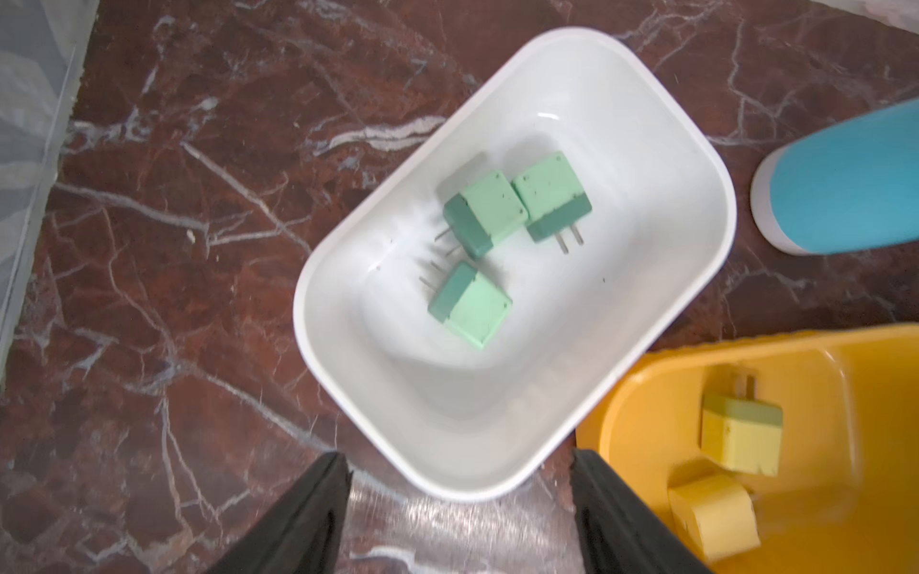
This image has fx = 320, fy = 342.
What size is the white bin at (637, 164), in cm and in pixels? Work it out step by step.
True size ≈ 24.6 cm
Edges: (356, 425), (682, 110)
Apparent size = √((682 - 356)² + (425 - 110)²) = 453 px
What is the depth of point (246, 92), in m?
0.235
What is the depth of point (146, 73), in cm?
23.0
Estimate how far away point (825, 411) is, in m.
0.253
